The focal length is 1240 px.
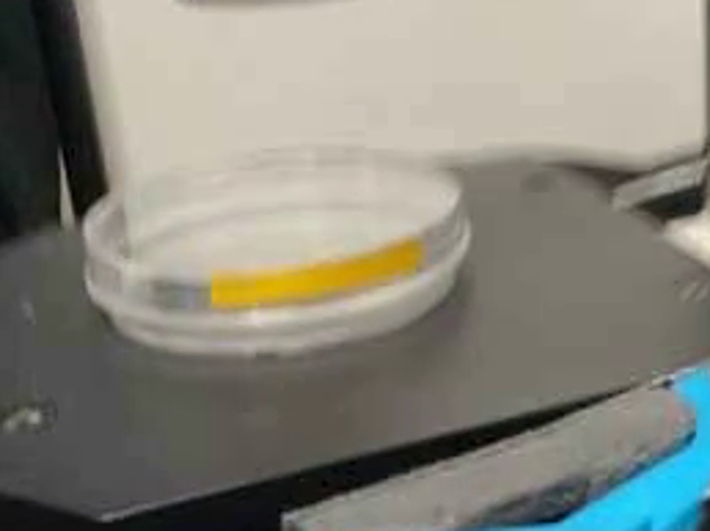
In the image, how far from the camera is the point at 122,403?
26.5 centimetres

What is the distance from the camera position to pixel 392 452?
0.778 ft

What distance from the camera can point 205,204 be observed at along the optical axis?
0.337 m

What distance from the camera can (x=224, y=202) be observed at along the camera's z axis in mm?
340

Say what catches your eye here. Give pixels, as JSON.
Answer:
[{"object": "microscope stage", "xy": [606, 273]}]
